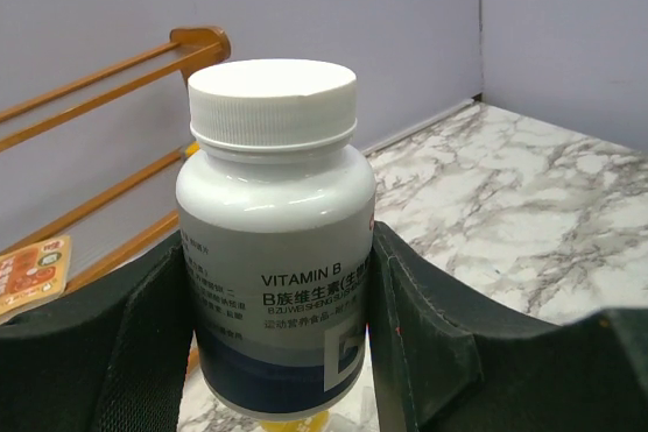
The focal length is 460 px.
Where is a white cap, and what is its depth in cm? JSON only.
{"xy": [276, 104], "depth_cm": 8.8}
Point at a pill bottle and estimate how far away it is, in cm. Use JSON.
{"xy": [274, 192], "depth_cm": 9.5}
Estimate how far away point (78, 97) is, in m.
0.471
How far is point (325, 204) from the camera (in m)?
0.097
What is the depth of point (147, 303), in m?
0.091
